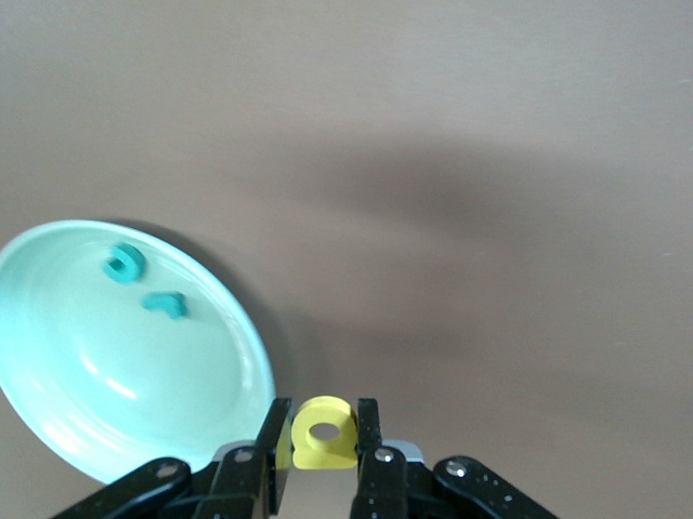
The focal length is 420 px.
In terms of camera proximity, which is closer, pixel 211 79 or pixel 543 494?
pixel 211 79

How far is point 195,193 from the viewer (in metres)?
0.23

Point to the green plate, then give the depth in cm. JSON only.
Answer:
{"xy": [66, 358], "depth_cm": 28.7}

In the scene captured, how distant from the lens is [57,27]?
0.715 ft

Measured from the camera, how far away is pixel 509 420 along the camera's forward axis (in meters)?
0.24

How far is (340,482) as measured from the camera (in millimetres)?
285

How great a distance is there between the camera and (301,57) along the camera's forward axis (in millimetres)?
200

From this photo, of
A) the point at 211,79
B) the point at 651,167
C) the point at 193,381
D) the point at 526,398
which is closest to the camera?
the point at 651,167

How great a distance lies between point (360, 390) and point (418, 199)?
4.81 inches

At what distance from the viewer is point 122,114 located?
0.23m

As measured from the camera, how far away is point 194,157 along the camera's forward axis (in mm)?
227

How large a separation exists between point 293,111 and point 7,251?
7.31 inches

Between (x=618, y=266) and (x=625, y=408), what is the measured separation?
0.08 m

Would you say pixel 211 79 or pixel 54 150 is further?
pixel 54 150

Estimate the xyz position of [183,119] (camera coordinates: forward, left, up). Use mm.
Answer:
(221, 88, 77)

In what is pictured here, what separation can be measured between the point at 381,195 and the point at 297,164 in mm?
46

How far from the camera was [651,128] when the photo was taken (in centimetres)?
18.1

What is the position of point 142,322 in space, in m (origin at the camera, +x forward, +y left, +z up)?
(0.265, 0.132, -0.037)
